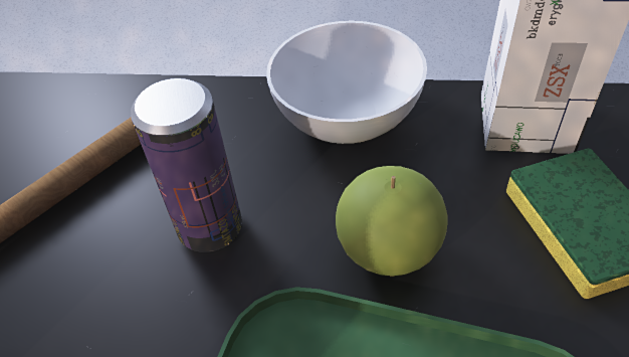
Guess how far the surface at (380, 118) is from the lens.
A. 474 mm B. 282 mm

A.

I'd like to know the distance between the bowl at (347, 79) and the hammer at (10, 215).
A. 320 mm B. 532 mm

A.

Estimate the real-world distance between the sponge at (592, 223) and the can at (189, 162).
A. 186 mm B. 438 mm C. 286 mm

C.

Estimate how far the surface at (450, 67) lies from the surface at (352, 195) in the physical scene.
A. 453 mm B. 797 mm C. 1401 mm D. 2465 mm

C.

